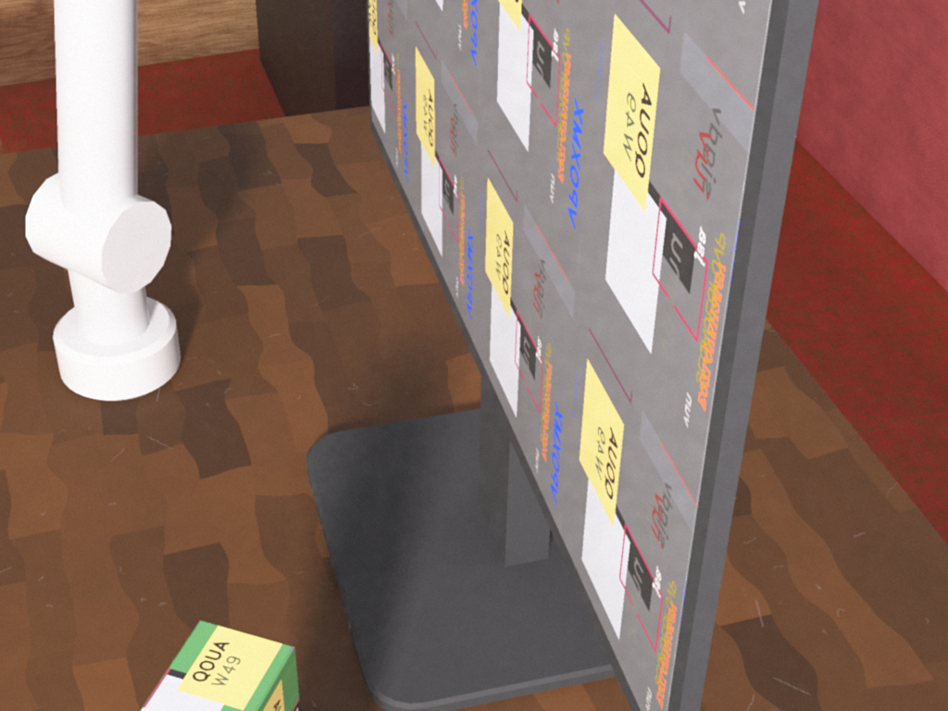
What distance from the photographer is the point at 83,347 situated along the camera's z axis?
919 millimetres

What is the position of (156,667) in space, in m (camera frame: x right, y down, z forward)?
(-0.164, 0.161, 0.760)

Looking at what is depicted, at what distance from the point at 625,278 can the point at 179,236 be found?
0.641 meters

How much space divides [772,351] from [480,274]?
0.335 m

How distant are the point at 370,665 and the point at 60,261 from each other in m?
0.323

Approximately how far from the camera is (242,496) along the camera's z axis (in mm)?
863

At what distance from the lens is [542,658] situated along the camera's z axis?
2.478 ft

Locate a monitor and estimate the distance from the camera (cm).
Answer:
(580, 335), 57.1 cm

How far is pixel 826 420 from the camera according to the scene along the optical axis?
0.928 metres

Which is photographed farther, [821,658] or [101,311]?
[101,311]

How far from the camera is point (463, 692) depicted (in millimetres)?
737

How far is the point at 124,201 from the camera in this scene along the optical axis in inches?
34.24

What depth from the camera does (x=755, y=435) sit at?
91.5cm

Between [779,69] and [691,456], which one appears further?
[691,456]

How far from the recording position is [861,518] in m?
0.857

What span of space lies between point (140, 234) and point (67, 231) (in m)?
0.042

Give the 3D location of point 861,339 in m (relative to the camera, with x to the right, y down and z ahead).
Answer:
(0.639, -0.027, 2.420)
